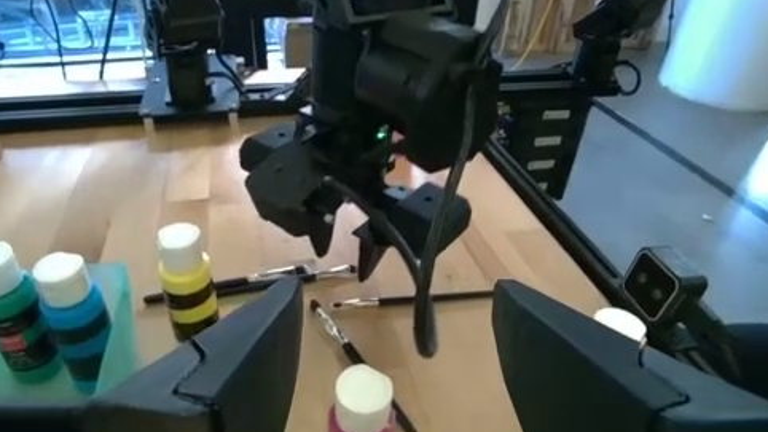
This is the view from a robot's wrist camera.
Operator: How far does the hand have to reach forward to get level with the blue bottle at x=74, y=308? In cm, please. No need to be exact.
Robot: 17
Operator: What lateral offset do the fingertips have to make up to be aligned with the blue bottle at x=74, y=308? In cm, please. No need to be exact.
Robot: left: 17
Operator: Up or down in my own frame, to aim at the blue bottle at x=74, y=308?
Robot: down
